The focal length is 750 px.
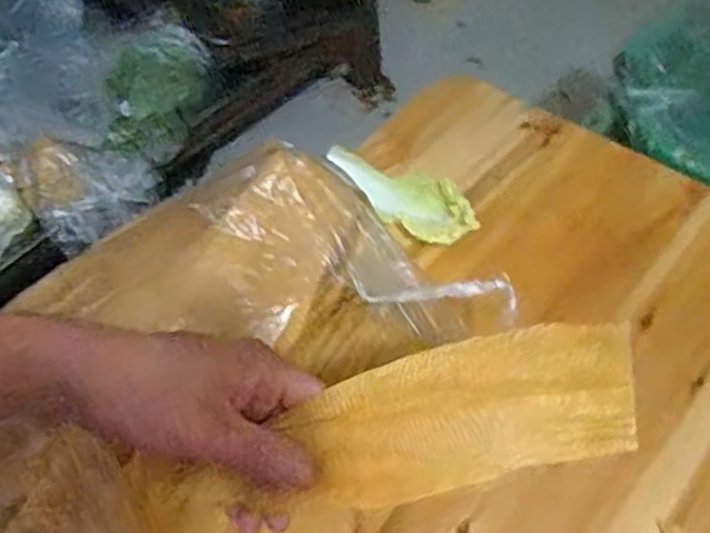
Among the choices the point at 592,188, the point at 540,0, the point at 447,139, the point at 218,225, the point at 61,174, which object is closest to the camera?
the point at 218,225

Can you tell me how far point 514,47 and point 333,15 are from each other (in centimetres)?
64.9

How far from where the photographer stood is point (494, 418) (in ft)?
1.22

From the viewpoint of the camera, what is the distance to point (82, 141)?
4.092 feet

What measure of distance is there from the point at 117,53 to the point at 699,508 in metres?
1.16

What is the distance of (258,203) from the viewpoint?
59.3cm

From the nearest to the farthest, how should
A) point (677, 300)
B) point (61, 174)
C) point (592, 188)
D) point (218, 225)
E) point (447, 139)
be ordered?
1. point (218, 225)
2. point (677, 300)
3. point (592, 188)
4. point (447, 139)
5. point (61, 174)

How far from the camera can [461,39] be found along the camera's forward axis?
214.3 centimetres

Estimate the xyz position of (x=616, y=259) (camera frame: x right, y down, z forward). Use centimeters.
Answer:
(26.4, -0.7, 74.5)

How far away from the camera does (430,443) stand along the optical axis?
379mm

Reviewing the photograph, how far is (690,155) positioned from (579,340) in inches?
21.96

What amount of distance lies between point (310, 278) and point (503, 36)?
175.9cm

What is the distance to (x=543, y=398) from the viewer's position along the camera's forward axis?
36.8 centimetres

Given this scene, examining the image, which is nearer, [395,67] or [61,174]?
[61,174]

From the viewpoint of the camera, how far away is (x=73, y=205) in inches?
48.73

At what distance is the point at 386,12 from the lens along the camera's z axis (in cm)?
217.5

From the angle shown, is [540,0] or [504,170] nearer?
[504,170]

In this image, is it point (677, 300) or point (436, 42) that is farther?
point (436, 42)

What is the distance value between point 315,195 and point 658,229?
15.21 inches

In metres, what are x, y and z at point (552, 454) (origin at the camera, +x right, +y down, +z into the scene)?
(0.097, 0.092, 0.363)

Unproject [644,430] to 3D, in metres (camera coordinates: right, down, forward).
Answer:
(0.245, 0.139, 0.625)

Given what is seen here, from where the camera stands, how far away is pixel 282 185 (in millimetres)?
595

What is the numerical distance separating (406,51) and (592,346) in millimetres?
1954
